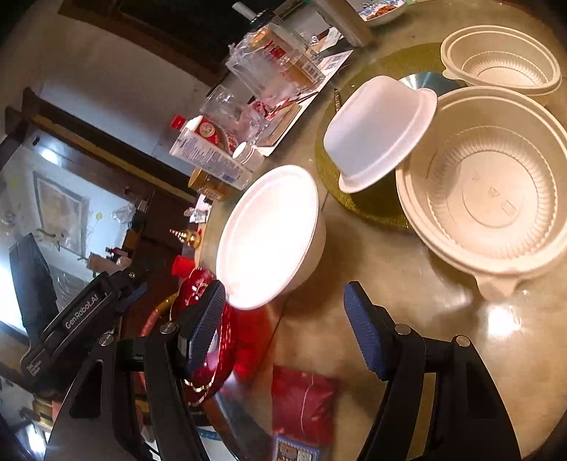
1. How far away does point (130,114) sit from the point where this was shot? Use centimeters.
Estimated at 130.9 cm.
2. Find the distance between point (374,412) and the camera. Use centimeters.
About 13.9 cm.
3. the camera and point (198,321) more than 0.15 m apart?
no
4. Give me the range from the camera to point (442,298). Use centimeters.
14.6 cm, roughly.
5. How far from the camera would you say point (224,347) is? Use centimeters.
Looks like 21.5 cm.
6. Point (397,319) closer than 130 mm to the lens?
no
